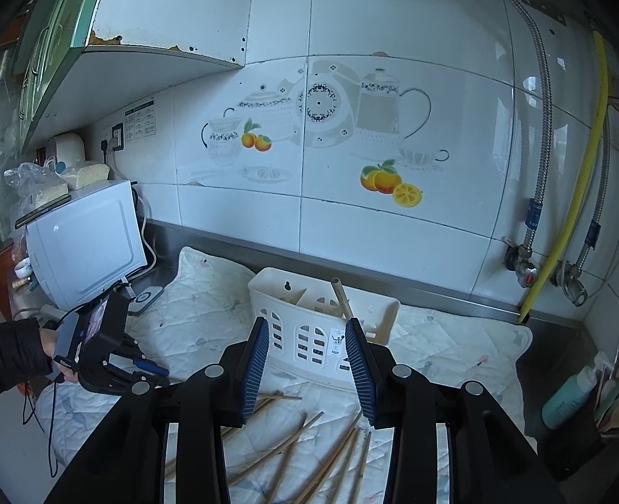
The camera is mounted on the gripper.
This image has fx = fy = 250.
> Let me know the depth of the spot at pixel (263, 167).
I'd say 43.2 centimeters.
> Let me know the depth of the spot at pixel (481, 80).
I'd say 23.5 centimeters.
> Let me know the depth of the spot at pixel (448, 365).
I'd say 36.3 centimeters.
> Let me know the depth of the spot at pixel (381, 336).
I'd say 30.4 centimeters.
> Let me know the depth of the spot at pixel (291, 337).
I'd say 31.9 centimeters.
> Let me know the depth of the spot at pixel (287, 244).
I'd say 48.1 centimeters.
